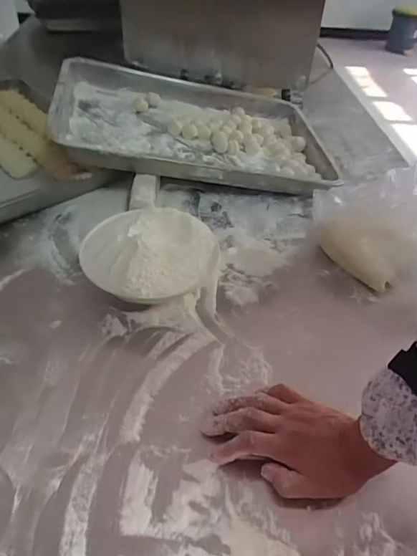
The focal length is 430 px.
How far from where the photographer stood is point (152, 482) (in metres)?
0.391

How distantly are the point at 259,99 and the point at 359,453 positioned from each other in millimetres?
846

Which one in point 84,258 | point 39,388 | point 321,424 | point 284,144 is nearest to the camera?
point 321,424

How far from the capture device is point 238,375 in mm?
484

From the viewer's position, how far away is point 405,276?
1.938 feet

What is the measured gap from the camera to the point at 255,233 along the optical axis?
681 millimetres

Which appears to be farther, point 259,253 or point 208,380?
point 259,253

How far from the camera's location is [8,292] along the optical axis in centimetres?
56.0

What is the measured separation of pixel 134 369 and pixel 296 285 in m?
0.258

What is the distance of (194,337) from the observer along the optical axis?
1.709 feet

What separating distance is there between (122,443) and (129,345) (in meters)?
0.129

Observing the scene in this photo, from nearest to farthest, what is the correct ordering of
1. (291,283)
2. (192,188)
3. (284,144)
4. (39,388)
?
(39,388) < (291,283) < (192,188) < (284,144)

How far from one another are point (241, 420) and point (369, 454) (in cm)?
11.8

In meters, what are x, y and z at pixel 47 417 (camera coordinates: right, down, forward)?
(-0.163, 0.141, 0.433)

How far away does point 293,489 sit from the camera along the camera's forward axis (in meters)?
0.377

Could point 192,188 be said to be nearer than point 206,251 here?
No

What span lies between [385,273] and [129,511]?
437mm

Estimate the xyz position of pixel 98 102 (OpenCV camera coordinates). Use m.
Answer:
(-0.218, -0.347, 0.849)

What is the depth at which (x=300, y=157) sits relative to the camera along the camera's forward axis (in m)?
0.843

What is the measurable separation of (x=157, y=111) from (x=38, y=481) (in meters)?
0.757

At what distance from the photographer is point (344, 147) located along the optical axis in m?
0.944

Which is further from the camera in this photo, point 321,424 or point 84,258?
point 84,258

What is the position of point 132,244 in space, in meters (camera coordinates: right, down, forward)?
(-0.092, -0.041, 0.521)
